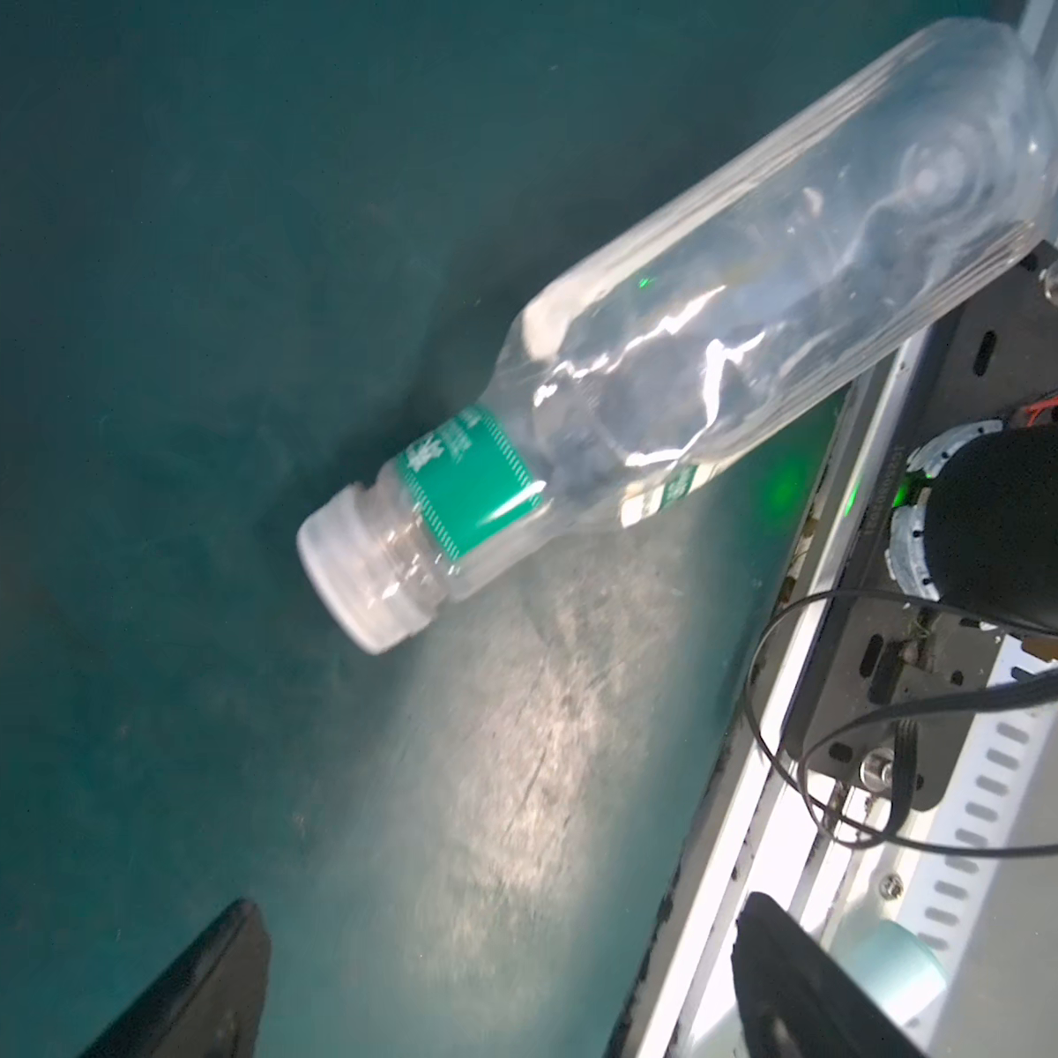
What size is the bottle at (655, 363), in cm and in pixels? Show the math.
Real size ≈ 20.2 cm
Edges: (318, 593), (1046, 97)
Size in pixels = sqrt((1046 - 318)^2 + (593 - 97)^2) = 881 px
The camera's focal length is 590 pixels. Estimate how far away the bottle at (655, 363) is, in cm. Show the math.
Distance from the camera = focal length * real size / size in pixels = 590 * 20.2 / 881 = 13.5 cm
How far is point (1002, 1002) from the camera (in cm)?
25.5
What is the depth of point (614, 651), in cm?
20.7
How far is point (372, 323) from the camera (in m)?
0.18
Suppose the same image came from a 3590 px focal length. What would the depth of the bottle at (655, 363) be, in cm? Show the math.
Distance from the camera = focal length * real size / size in pixels = 3590 * 20.2 / 881 = 82.3 cm
